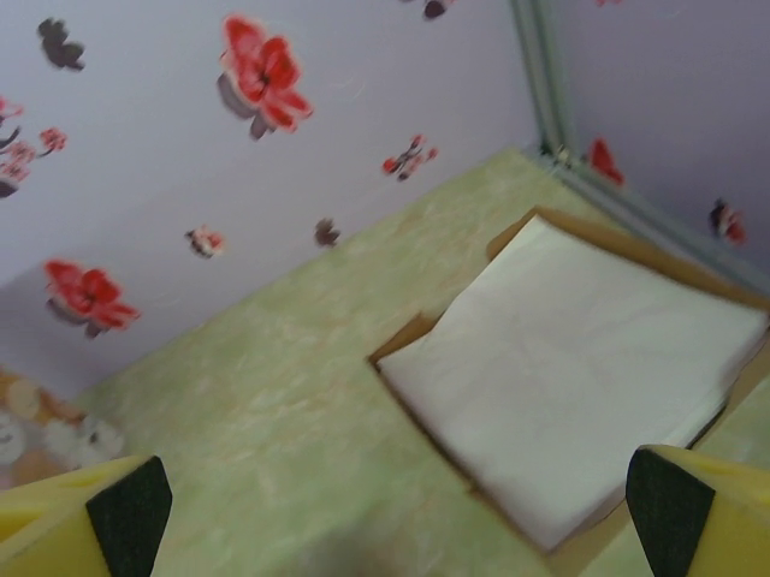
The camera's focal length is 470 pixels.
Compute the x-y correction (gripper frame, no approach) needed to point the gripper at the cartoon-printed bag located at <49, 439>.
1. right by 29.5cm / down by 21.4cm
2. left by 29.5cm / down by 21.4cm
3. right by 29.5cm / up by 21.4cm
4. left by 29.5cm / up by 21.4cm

2. left by 29.5cm / down by 21.4cm

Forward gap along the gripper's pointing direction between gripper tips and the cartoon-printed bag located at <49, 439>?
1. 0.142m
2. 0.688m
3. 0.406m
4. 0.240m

4. 0.240m

